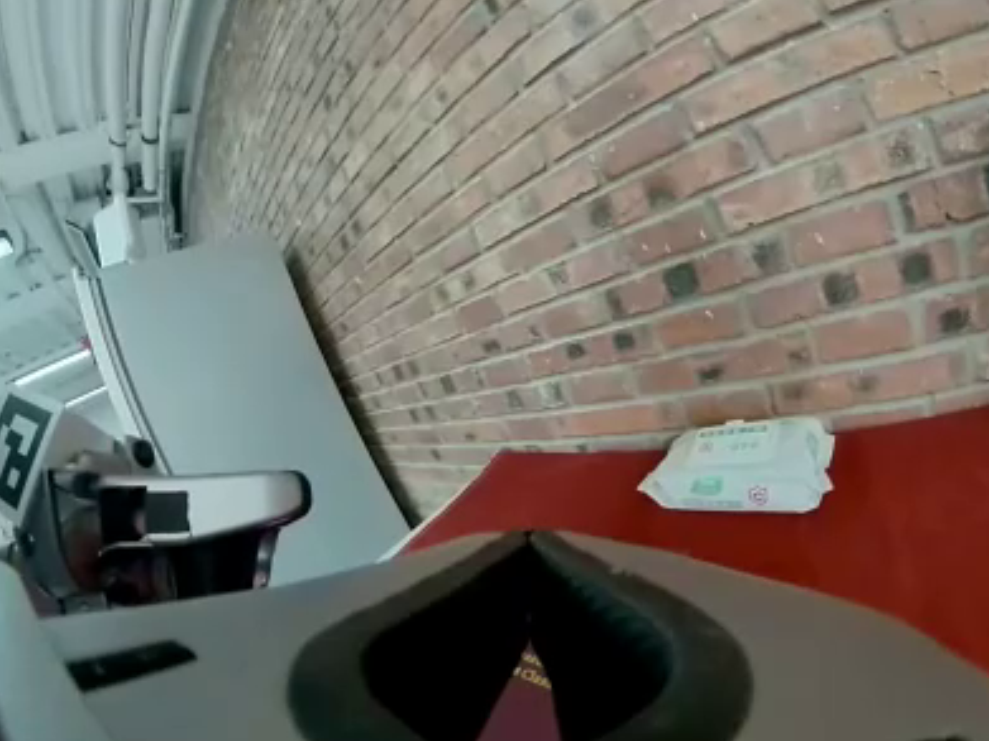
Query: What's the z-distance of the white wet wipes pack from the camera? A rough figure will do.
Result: 32 cm.
